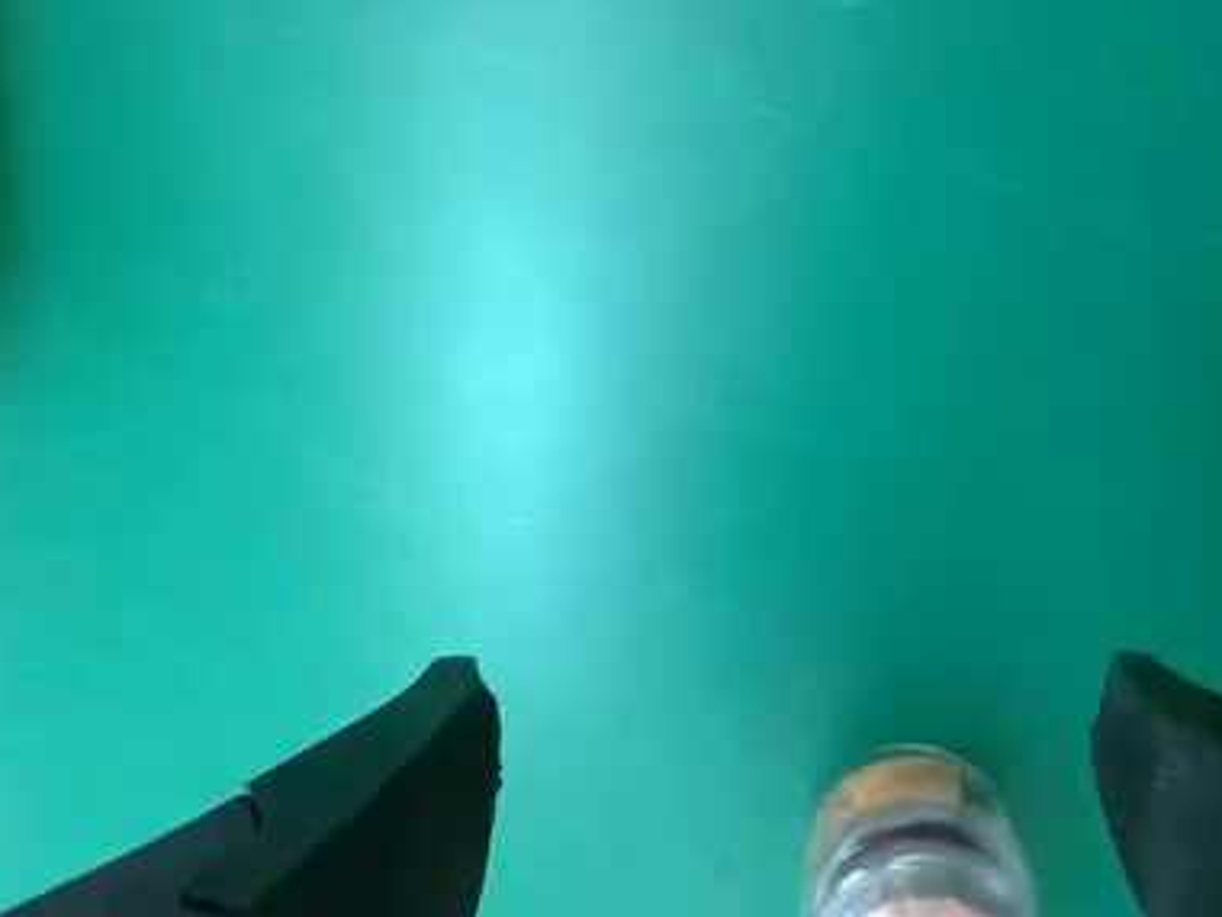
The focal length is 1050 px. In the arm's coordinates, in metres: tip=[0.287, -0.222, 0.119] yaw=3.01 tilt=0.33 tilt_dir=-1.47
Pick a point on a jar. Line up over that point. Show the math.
Jar: pixel (924, 905)
Where the gripper would land: (789, 596)
Offset right in the image ≈ 0.022 m
Offset up in the image ≈ -0.044 m
Image right, in the arm's axes = (cos(yaw), sin(yaw)) = (cos(3.01), sin(3.01)) = (-0.991, 0.131)
Image up, in the arm's axes = (-sin(yaw), cos(yaw)) = (-0.131, -0.991)
Move = offset right × image right + offset up × image up = 0.022 × (-0.991, 0.131) + (-0.044) × (-0.131, -0.991) = (-0.016, 0.046) m
Target = tip + move = (0.287, -0.222) + (-0.016, 0.046) = (0.271, -0.176) m
Distance to move = √((-0.016)² + 0.046²) = 0.049 m
Lined up to begin with (within 0.02 m)? 0.049 ≥ 0.02, so no
